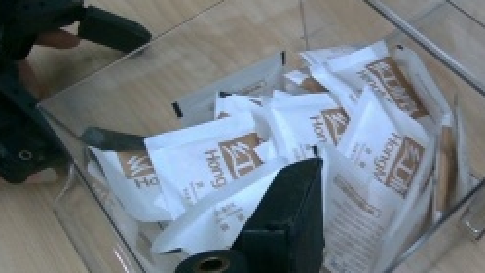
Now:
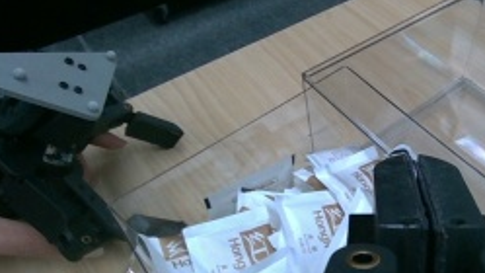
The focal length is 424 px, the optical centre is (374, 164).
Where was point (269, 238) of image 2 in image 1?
[256, 150]
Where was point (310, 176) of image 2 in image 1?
[306, 78]
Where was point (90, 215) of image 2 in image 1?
[30, 127]
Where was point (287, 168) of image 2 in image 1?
[276, 70]
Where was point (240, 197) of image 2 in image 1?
[218, 103]
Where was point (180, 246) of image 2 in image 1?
[144, 162]
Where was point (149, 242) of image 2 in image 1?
[103, 157]
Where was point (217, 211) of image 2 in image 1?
[190, 120]
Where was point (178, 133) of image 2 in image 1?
[144, 35]
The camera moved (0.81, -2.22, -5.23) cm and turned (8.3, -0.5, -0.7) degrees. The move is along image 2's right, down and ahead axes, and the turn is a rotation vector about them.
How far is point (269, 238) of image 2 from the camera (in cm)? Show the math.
Same point in image 1: (256, 150)
Lens distortion: small
Without the rotation = (256, 150) rotated by (-8.3, 0.5, 0.7) degrees = (259, 210)
Shift in y = 210 - 238 = -28 px
Pixels from centre = 210 - 164 = 46 px
Depth = (focal length * move down - pixels from centre * move ahead) / shift = (424 * (-2.22) - 46 * (-5.23)) / (-28) = (-941.28 - (-240.58)) / (-28) = -700.7 / (-28) = 25.0 cm
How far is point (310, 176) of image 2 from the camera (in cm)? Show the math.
Same point in image 1: (306, 78)
Lens distortion: small
Without the rotation = (306, 78) rotated by (-8.3, 0.5, 0.7) degrees = (312, 140)
Shift in y = 140 - 176 = -36 px
Pixels from centre = 140 - 164 = -24 px
Depth = (focal length * move down - pixels from centre * move ahead) / shift = (424 * (-2.22) - (-24) * (-5.23)) / (-36) = (-941.28 - 125.52) / (-36) = -1066.8 / (-36) = 29.6 cm
